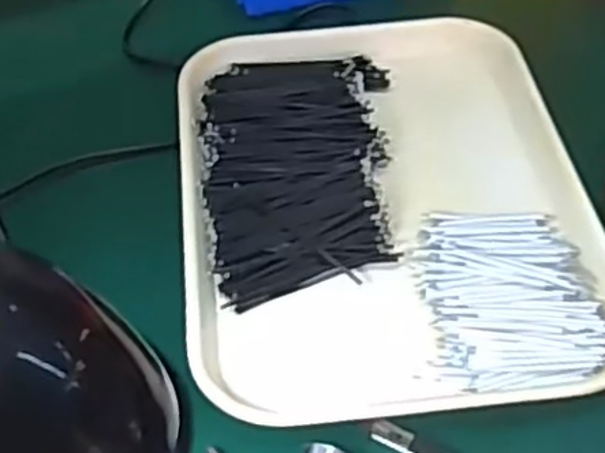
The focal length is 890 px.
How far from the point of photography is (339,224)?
49.7cm

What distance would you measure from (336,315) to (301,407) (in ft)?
0.19

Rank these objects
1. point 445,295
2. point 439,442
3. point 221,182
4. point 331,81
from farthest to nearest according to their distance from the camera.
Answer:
point 331,81 > point 221,182 > point 445,295 > point 439,442

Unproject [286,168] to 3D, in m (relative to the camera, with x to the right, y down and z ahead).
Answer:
(-0.010, -0.035, 0.531)

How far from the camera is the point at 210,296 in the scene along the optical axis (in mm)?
480

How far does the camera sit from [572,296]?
18.71 inches

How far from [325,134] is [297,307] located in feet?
0.39

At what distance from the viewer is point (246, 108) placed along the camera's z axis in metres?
0.57

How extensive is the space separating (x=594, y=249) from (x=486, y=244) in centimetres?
5.6

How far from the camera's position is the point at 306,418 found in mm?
436

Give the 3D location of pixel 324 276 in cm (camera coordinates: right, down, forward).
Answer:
(1.2, 2.7, 49.2)

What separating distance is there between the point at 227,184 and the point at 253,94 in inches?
3.21

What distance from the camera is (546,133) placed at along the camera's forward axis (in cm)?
54.3

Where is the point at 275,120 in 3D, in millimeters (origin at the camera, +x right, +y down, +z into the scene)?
(-17, -67, 558)

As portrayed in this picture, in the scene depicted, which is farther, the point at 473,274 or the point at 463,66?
the point at 463,66

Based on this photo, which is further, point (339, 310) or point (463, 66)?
point (463, 66)

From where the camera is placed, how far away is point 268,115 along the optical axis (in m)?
0.56

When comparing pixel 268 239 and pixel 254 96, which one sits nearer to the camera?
pixel 268 239

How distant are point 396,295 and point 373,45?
0.687ft

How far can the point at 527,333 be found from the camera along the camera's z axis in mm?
453

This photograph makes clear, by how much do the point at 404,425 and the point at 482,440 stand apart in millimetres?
37

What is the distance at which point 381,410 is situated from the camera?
0.44 meters

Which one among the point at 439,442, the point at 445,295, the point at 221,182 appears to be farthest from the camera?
the point at 221,182
